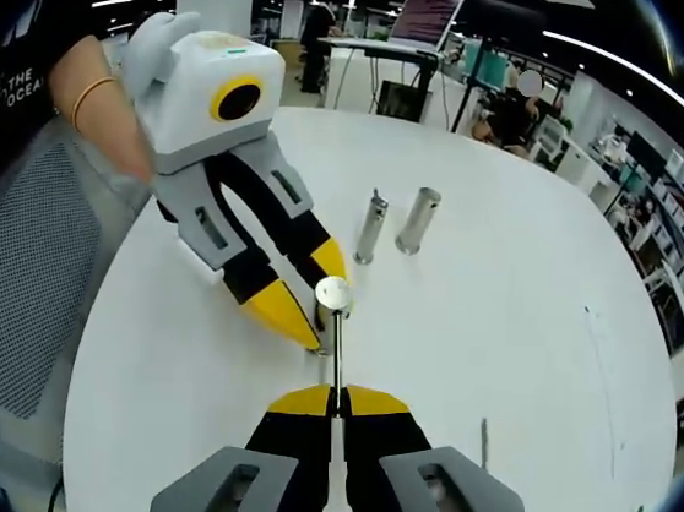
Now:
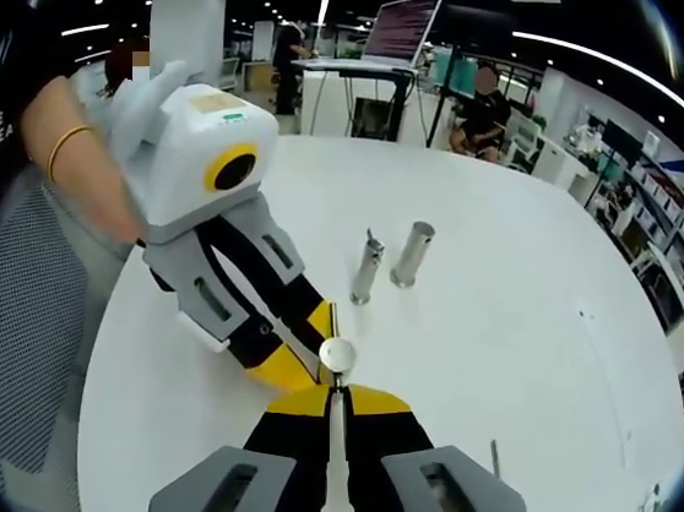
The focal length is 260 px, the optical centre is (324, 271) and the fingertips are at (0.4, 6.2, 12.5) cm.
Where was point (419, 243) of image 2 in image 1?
[424, 208]
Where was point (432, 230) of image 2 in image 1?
[438, 196]
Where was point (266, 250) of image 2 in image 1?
[274, 185]
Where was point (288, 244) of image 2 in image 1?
[297, 181]
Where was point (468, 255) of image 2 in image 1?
[476, 233]
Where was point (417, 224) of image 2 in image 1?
[423, 189]
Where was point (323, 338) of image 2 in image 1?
[324, 275]
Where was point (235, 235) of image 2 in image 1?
[243, 169]
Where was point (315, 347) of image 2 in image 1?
[313, 283]
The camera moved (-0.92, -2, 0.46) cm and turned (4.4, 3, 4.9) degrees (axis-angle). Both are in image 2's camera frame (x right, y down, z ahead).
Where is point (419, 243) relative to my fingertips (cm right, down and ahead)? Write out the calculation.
In image 1: (424, 208)
Lens distortion: too large to triangulate
Depth ≈ 20.1 cm
Right of the camera ≈ 7.7 cm
Down from the camera ≈ -2.3 cm
From the fingertips = (right, down, depth) − fingertips = (7.7, -2.3, 20.1) − (0.4, 6.2, 12.5) = (7.3, -8.5, 7.6) cm
Is that point where the fingertips would close? no
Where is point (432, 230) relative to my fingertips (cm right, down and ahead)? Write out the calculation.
In image 1: (438, 196)
Lens distortion: too large to triangulate
Depth ≈ 19.8 cm
Right of the camera ≈ 8.7 cm
Down from the camera ≈ -3.3 cm
From the fingertips = (right, down, depth) − fingertips = (8.7, -3.3, 19.8) − (0.4, 6.2, 12.5) = (8.3, -9.5, 7.3) cm
Is that point where the fingertips would close? no
